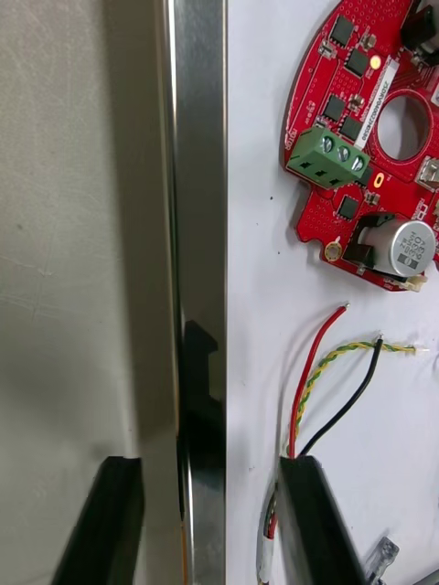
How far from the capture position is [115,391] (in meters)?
0.10

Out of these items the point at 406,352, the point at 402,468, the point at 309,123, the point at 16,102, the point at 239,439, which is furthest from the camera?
the point at 402,468

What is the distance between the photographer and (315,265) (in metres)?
0.12

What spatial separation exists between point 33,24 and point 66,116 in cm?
1.8

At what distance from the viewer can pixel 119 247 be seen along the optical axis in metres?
0.09

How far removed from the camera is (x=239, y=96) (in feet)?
0.31

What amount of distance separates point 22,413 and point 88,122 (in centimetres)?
7.5

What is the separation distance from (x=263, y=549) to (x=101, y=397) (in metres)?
0.11

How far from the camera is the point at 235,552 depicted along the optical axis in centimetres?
14.6

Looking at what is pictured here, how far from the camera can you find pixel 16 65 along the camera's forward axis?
74mm

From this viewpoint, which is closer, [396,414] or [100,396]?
[100,396]

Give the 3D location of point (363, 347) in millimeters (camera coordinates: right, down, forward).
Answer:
(59, 21, 139)

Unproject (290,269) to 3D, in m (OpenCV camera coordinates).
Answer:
(0.025, -0.007, 0.117)

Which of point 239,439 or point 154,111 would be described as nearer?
point 154,111

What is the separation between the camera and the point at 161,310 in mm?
102

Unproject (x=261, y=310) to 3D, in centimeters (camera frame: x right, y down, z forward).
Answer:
(1.6, 0.6, 11.6)

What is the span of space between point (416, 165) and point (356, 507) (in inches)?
6.11

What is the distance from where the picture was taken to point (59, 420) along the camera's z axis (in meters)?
0.10

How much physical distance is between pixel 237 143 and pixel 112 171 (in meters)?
0.03

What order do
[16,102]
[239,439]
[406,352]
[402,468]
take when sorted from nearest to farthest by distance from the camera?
[16,102] < [239,439] < [406,352] < [402,468]

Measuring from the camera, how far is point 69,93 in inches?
3.12

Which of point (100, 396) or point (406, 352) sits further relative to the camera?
point (406, 352)
